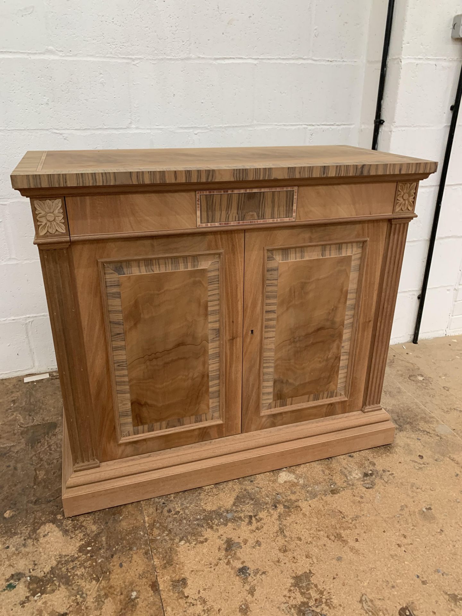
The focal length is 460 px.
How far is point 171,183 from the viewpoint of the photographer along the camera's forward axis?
1.10 m

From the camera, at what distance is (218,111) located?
177 centimetres

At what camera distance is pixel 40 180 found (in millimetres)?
994

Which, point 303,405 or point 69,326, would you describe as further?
point 303,405

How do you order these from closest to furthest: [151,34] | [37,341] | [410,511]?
[410,511], [151,34], [37,341]

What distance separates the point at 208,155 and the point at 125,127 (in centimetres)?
50

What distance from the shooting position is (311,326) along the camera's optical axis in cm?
140

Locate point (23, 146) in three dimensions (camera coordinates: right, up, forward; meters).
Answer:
(-0.75, 0.59, 1.65)

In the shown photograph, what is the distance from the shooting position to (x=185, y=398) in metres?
1.36

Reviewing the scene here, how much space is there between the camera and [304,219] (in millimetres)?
1261

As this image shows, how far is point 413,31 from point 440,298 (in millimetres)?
1169

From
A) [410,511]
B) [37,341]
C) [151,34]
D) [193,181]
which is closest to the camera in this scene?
[193,181]

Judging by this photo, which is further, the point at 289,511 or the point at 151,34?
the point at 151,34

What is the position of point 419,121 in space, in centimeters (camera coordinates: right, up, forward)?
(77, 76, 187)

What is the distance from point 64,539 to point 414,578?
911mm

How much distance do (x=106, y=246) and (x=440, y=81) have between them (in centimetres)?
155

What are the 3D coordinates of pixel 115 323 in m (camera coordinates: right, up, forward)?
(-0.31, -0.04, 1.21)

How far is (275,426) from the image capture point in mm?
1502

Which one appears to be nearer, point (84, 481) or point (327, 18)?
point (84, 481)

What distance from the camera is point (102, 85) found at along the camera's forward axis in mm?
1641

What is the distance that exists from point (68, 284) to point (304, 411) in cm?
85

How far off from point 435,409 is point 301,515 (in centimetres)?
79

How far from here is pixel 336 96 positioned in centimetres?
190
